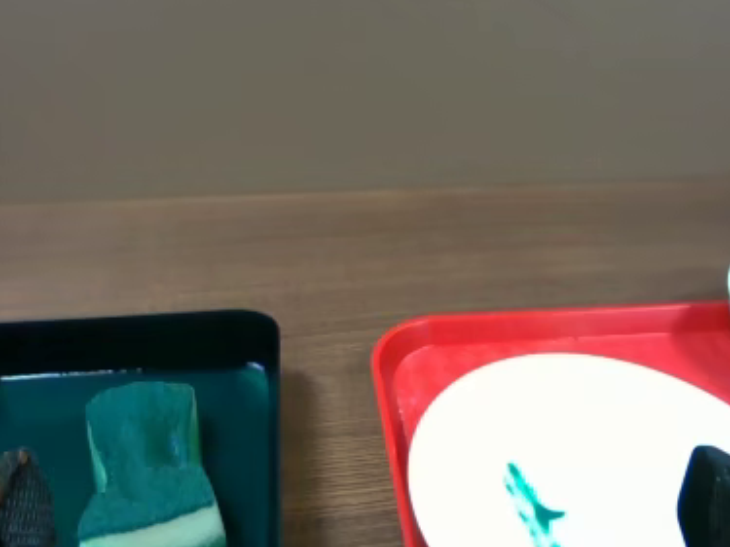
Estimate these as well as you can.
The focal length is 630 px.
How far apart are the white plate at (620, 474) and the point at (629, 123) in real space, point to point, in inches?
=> Approx. 16.5 in.
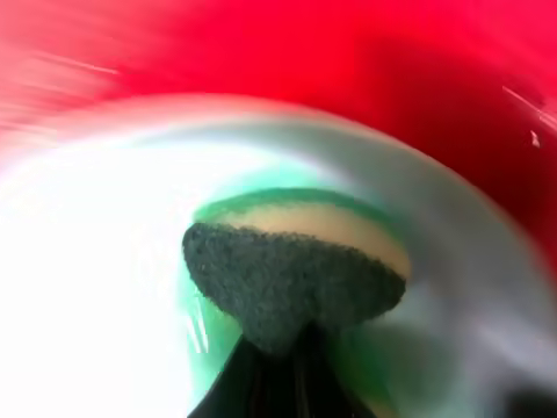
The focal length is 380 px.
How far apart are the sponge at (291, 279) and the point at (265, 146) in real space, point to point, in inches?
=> Approx. 1.2 in.
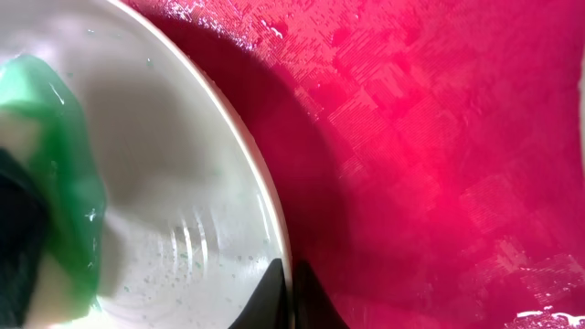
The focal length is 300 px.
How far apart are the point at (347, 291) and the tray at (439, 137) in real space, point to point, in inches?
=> Approx. 2.2 in.
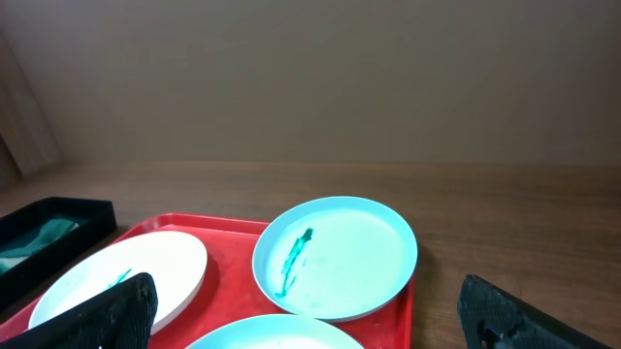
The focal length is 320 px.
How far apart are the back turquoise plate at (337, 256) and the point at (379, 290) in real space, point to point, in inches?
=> Approx. 2.6 in.
